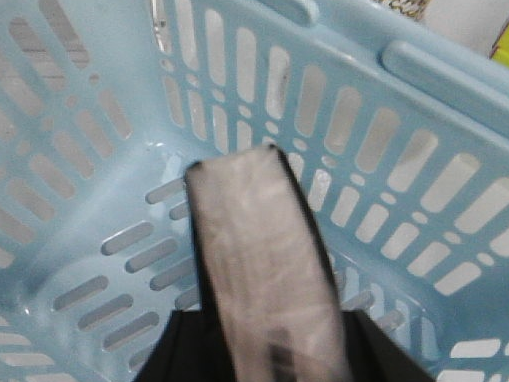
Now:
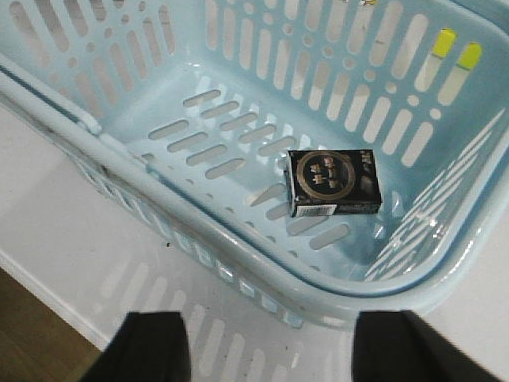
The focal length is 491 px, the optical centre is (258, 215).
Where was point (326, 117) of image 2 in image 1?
[330, 221]
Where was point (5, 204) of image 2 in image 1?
out of view
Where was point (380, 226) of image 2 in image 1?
hidden
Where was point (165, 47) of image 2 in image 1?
[115, 133]
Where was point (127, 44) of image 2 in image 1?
[56, 149]
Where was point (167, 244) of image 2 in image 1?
out of view
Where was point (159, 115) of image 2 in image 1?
[115, 218]
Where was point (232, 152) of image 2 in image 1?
hidden
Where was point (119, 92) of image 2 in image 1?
[56, 203]
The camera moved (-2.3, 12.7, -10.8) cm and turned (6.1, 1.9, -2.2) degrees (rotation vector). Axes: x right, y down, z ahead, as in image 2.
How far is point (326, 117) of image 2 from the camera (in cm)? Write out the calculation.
Match in image 1: (330, 221)
Lens distortion: small
With the camera's turn undone = (330, 221) rotated by (-6.1, -1.9, 2.2) degrees = (313, 276)
Shift in y = 276 − 117 = 159 px
Pixels from centre = 276 − 215 = 61 px
Depth = (focal length × move down − pixels from centre × move ahead) ÷ shift = (491 × 12.7 − 61 × (-10.8)) ÷ 159 = (6235.7 − (-658.8)) ÷ 159 = 6894.5 ÷ 159 = 43.4 cm
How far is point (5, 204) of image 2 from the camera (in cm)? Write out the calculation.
Match in image 1: out of view, so can't triangulate
Estimated depth ≈ 41.8 cm
